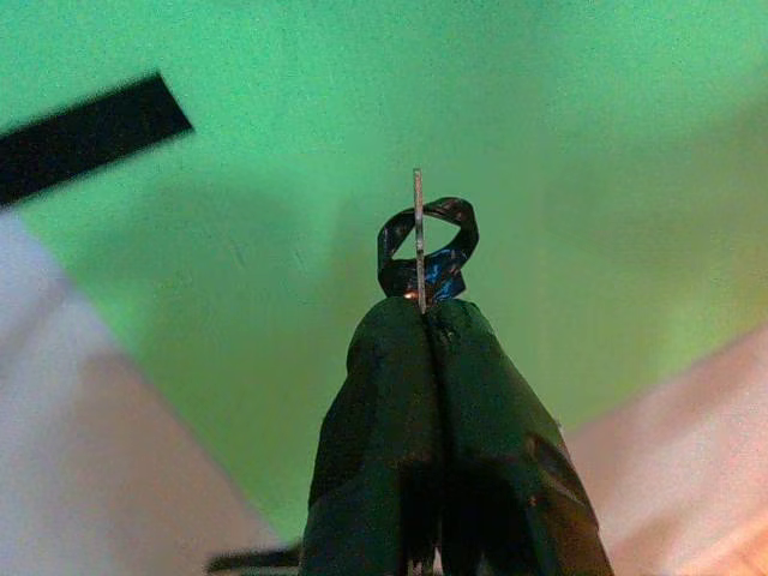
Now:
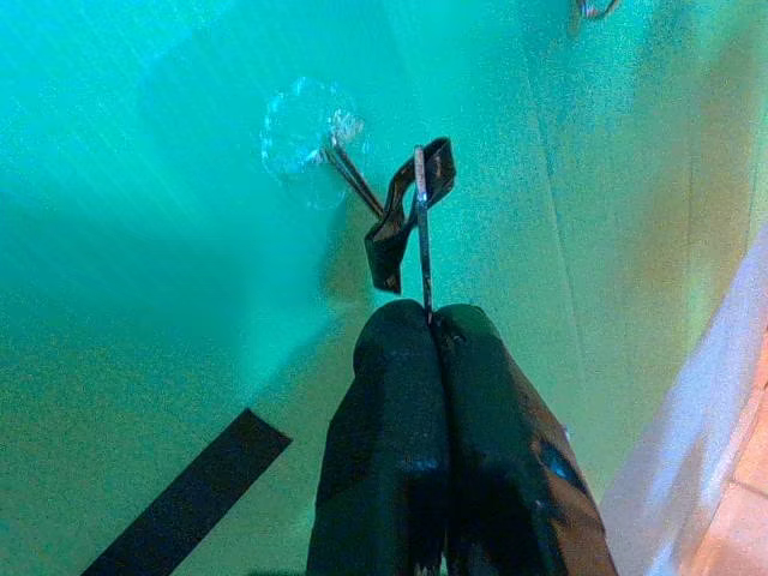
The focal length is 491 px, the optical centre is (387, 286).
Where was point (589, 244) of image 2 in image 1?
[570, 151]
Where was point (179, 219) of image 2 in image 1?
out of view
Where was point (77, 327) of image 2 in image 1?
out of view
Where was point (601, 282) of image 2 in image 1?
[580, 205]
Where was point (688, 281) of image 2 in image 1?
[713, 281]
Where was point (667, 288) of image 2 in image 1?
[679, 271]
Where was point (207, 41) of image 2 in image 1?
out of view
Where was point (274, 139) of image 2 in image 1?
out of view
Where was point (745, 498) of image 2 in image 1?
out of view
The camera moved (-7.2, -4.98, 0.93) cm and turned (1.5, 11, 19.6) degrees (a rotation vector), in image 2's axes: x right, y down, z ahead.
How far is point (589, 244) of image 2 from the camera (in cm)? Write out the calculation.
Match in image 1: (570, 151)
Lens distortion: small
With the camera's turn undone = (570, 151) rotated by (-1.5, -11, -19.6) degrees = (419, 134)
Parallax in x = 419 − 589 = -170 px
Pixels from centre = 419 − 387 = 32 px
Depth = (focal length × move right − pixels from centre × move ahead) ÷ parallax = (491 × (-7.2) − 32 × 0.93) ÷ (-170) = (-3535.2 − 29.76) ÷ (-170) = -3564.96 ÷ (-170) = 21.0 cm
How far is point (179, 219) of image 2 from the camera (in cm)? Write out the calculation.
Match in image 1: out of view, so can't triangulate
Estimated depth ≈ 9.0 cm
